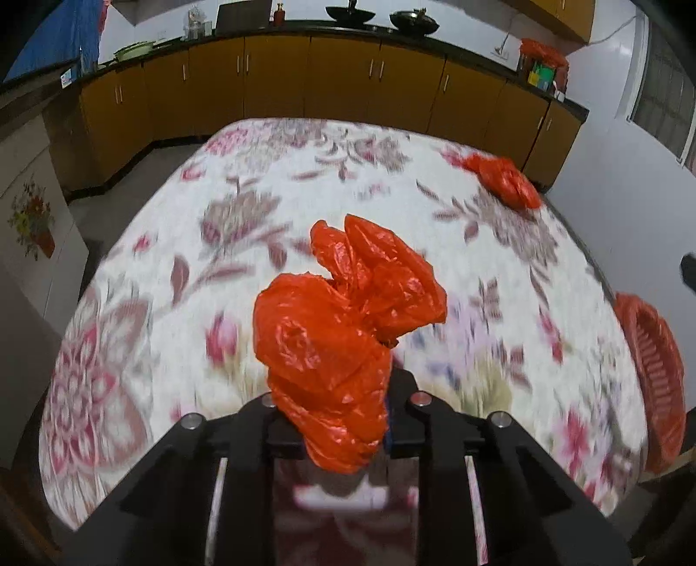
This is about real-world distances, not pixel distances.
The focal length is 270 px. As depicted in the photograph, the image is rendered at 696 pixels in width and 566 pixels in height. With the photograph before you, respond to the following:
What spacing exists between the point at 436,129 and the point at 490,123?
37.6 centimetres

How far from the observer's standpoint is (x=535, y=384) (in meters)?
0.143

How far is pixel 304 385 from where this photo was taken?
0.066m

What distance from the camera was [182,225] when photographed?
0.655 ft

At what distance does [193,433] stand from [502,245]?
0.280 m

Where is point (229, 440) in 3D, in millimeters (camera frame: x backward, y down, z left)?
(-60, 44, 33)

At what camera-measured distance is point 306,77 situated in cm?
115.9

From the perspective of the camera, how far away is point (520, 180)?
275 millimetres

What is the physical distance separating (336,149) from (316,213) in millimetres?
153

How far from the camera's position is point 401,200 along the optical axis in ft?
0.848

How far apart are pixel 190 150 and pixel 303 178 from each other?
165.0cm

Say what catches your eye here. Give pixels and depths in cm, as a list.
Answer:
- crumpled orange bag [344,344]: 7.1 cm

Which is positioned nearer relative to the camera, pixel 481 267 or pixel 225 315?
pixel 225 315

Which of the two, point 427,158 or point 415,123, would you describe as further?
point 415,123

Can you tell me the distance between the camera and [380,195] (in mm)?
258

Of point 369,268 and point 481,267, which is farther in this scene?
point 481,267

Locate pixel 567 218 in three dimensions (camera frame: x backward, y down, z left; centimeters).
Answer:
(-143.4, -48.4, -163.8)

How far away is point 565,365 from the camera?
153mm
